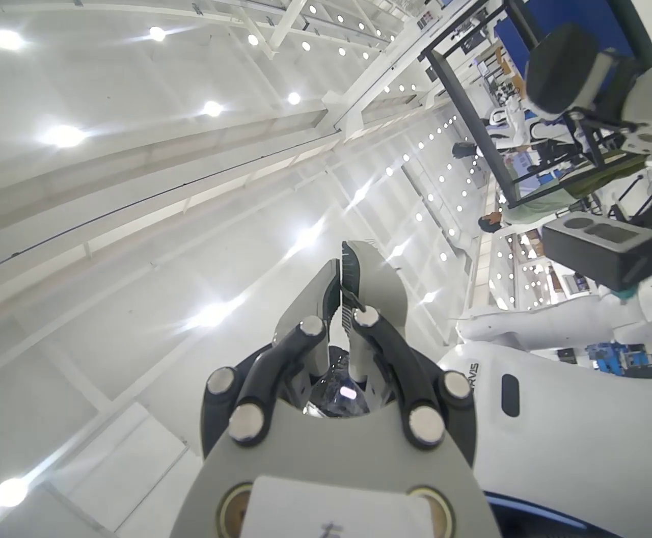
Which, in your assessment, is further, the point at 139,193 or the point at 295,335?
the point at 139,193

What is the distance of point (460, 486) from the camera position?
5.0cm

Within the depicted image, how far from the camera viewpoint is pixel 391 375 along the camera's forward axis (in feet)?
0.24

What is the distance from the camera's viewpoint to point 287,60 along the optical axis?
183.27 inches

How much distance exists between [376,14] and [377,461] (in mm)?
8609

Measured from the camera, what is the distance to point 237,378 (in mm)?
75

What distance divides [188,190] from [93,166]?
1.19 meters

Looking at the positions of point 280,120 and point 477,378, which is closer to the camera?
point 477,378

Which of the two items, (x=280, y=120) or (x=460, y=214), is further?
(x=460, y=214)

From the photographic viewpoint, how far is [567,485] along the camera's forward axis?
255 mm

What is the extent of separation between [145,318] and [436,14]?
7.27 metres

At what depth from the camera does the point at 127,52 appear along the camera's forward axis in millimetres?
3135

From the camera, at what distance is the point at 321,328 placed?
0.279 ft

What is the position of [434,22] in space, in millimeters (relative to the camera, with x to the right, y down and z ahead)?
(1991, -4654, 4554)

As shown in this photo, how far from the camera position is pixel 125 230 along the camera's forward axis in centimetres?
283.8

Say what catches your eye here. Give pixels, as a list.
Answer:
- zip tie (353, 296)

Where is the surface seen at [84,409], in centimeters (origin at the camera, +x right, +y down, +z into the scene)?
(-274.9, 167.7, 238.3)

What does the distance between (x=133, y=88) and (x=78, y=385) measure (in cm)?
379.0
